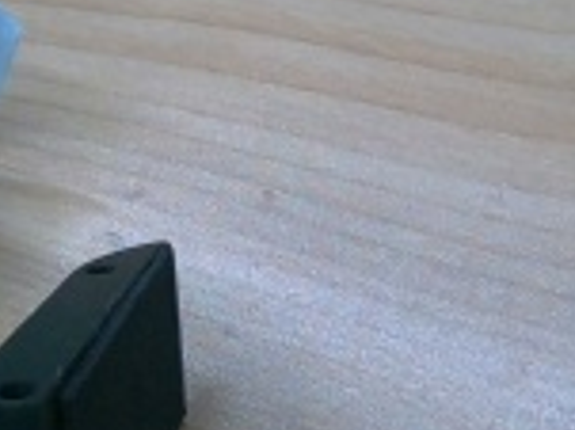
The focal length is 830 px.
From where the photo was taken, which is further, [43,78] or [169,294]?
[43,78]

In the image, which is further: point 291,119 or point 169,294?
point 291,119

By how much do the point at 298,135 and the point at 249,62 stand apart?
1.7cm

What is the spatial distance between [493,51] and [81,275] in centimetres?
7.9

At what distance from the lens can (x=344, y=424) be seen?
10.2 centimetres

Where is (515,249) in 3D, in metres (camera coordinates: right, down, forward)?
(0.032, 0.005, 0.113)

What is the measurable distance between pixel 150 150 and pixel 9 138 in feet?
0.071

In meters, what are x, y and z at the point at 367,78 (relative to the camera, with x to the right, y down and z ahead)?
(0.013, -0.022, 0.132)

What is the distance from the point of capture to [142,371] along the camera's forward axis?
3.18 inches

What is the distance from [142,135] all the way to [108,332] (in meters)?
0.059

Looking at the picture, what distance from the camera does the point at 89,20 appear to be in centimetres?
14.4

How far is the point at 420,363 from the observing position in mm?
105

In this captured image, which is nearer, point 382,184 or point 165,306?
point 165,306

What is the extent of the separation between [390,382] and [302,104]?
0.156ft

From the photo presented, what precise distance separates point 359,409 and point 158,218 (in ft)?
0.133

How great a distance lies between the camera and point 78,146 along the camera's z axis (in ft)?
0.424

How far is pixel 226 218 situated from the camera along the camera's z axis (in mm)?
120

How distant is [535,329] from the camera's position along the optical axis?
0.349ft

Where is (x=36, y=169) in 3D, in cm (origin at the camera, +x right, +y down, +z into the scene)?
(-3.7, -0.6, 12.8)

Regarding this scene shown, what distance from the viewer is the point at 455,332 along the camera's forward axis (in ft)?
0.352

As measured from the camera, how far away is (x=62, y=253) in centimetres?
11.9
